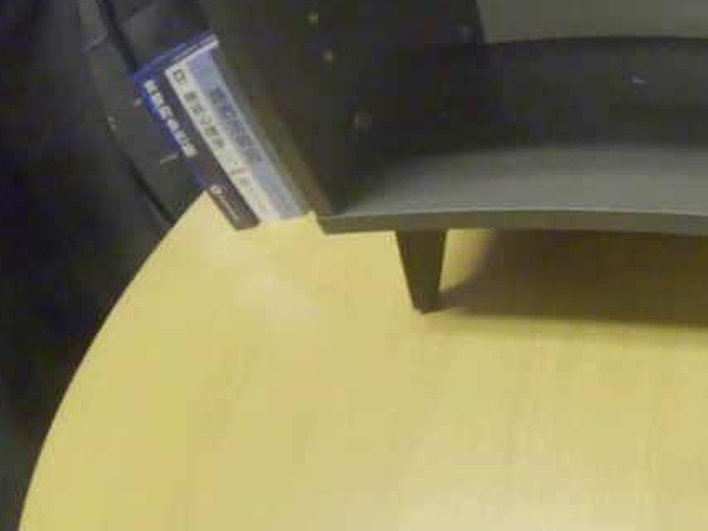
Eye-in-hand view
Input: Which of the light wooden table seen at (545, 439) and the grey cabinet seen at (642, 200) is the camera farther from?
Options: the grey cabinet | the light wooden table
Output: the light wooden table
Input: Please tell me the depth of the spot at pixel (330, 38) as seen from the camera.
Options: 30.4cm | 21.1cm
Output: 30.4cm
Input: Is the camera closer to the spot at pixel (627, 276) than to the spot at pixel (611, 414)?
Options: No | Yes
Output: No
